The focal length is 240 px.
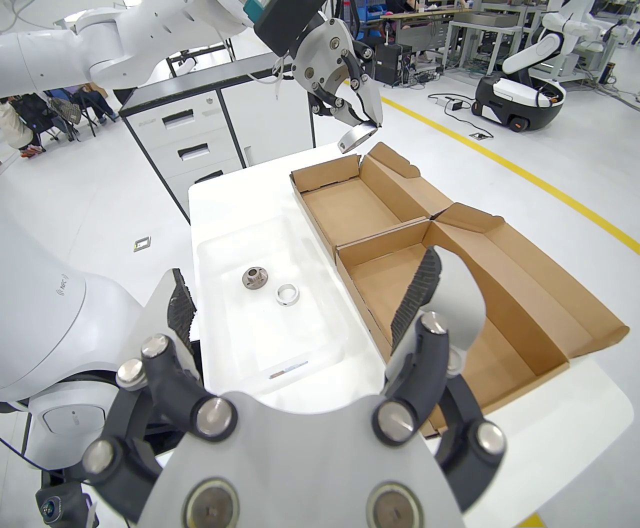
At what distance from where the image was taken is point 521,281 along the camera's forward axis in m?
0.440

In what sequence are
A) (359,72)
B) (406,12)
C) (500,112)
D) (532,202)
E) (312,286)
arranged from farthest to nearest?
(406,12)
(500,112)
(532,202)
(312,286)
(359,72)

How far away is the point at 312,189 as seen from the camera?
0.716m

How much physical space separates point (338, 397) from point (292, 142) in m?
1.090

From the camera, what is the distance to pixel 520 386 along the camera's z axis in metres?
0.335

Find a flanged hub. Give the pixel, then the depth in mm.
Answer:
[254, 277], 506 mm

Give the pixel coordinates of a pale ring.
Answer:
[287, 294]

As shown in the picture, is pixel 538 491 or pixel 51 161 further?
pixel 51 161

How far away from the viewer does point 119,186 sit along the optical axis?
7.481 feet

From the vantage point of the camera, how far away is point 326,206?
2.175 feet

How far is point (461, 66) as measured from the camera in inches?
131.18

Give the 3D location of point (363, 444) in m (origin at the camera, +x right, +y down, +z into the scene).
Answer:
(0.012, 0.043, 0.053)

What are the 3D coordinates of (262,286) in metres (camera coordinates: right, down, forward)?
(-0.101, 0.070, 0.513)

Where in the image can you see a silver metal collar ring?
(356, 136)

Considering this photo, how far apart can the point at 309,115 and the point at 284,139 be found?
0.510ft

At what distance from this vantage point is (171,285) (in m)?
0.101

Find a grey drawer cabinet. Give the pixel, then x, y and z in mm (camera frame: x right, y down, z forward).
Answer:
(195, 134), at (-472, -491, 990)

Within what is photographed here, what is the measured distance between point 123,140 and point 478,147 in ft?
13.420

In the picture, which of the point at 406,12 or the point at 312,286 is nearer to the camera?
the point at 312,286

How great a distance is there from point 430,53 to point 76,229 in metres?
5.146

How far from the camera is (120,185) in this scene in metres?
2.303
